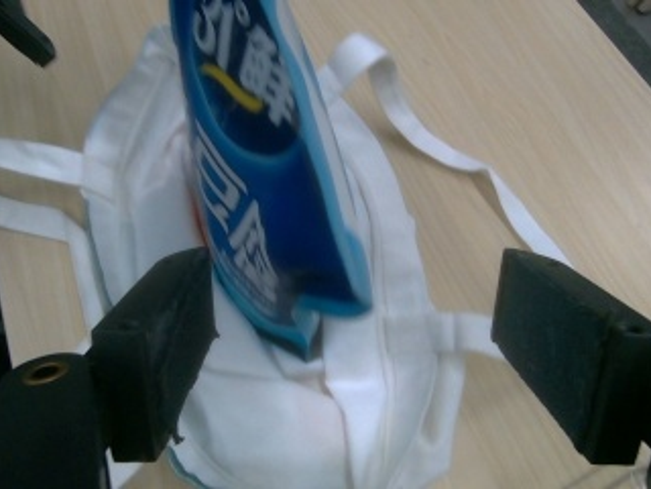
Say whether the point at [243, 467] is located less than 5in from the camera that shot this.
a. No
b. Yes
a. No
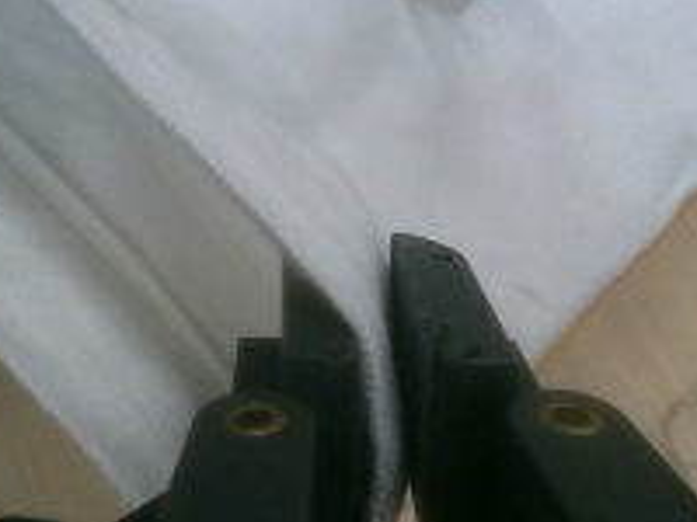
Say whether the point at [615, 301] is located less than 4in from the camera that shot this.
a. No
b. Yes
a. No
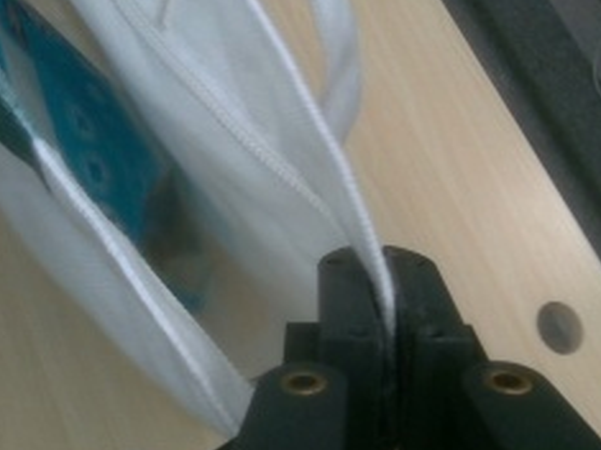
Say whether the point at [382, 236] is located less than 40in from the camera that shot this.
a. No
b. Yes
b. Yes
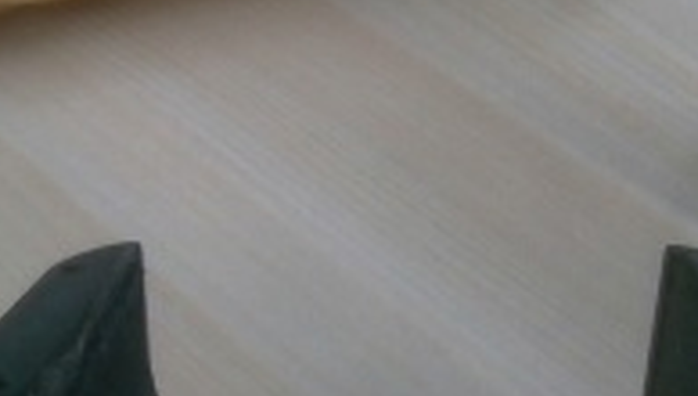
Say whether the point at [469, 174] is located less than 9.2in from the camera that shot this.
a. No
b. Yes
b. Yes
